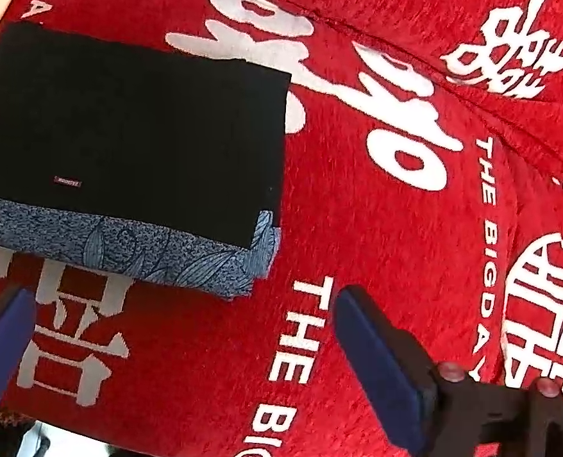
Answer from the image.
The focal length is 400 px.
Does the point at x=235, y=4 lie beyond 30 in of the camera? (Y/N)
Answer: N
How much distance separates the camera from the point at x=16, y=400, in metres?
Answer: 0.301 m
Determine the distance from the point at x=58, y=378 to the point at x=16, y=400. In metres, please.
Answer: 0.061 m
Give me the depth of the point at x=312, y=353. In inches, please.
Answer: 15.0 in
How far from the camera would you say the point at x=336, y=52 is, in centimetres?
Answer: 45.7 cm
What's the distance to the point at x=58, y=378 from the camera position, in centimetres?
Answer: 30.8 cm
